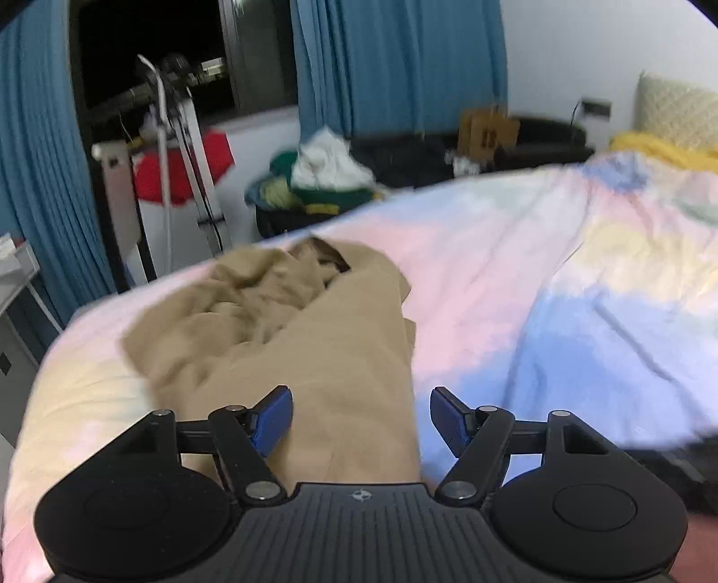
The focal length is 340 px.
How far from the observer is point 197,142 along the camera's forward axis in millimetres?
863

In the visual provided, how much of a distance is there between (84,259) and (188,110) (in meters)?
0.984

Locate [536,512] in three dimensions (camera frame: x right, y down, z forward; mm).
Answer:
(33, 38, 48)

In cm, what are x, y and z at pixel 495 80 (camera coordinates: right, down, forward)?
(79.2, -139.3, 152.5)

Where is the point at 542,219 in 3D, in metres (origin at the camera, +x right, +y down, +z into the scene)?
(0.305, -0.159, 0.493)

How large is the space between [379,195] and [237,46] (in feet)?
3.850

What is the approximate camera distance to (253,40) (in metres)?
1.207

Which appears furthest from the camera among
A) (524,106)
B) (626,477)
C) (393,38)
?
(524,106)

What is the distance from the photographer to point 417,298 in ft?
1.148

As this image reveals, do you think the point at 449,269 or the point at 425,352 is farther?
the point at 449,269

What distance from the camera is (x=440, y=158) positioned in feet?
4.038

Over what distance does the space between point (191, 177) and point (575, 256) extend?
3.690ft

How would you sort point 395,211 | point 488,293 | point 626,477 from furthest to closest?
point 395,211 → point 488,293 → point 626,477

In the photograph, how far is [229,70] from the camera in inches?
49.51

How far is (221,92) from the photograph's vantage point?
1.322m

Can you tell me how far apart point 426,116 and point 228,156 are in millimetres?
1042

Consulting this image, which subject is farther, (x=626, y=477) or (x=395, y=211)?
(x=395, y=211)

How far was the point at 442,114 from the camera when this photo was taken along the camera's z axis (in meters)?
1.551

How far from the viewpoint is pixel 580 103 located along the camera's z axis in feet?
4.072

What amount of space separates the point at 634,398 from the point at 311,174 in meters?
1.148

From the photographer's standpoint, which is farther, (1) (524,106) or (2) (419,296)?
(1) (524,106)

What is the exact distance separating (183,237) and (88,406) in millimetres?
1189

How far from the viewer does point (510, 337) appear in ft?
0.950
